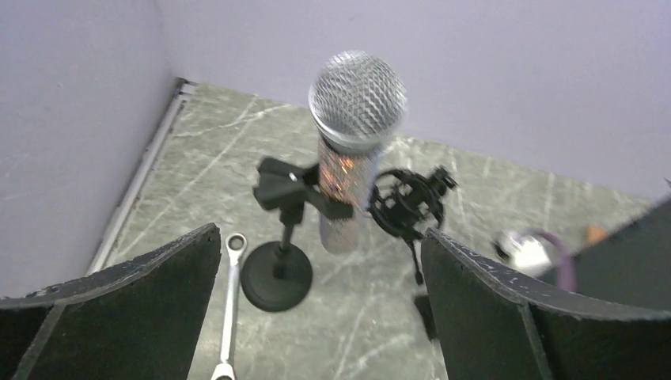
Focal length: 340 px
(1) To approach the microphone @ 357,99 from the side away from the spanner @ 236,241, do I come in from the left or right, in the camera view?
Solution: right
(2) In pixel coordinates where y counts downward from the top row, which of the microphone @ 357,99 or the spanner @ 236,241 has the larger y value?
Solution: the spanner
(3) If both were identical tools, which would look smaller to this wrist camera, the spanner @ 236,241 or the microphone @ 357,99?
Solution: the spanner
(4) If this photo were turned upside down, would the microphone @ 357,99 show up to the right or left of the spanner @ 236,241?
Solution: left
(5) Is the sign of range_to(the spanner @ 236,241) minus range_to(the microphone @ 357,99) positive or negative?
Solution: positive
